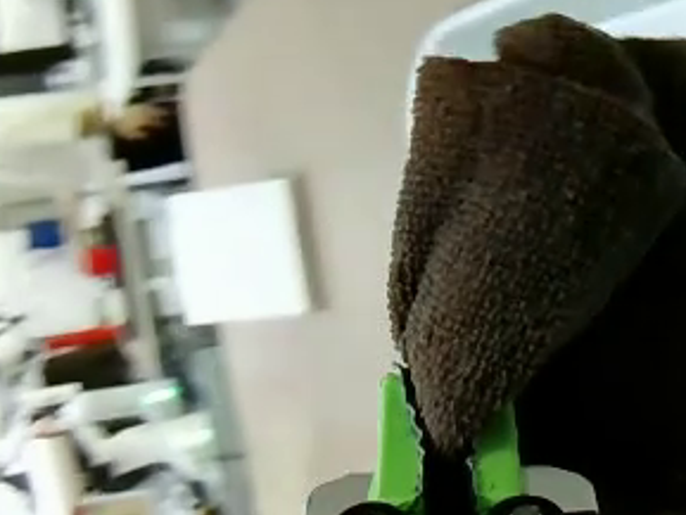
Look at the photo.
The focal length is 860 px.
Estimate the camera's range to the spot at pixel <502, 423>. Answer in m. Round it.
0.12
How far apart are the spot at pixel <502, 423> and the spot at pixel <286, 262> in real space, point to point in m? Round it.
0.55
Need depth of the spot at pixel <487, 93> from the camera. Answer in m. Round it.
0.13
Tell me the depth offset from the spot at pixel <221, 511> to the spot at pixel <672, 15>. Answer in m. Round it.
-2.13
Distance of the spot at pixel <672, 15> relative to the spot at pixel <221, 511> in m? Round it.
2.32
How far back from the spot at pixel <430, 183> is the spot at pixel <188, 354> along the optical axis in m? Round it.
2.43
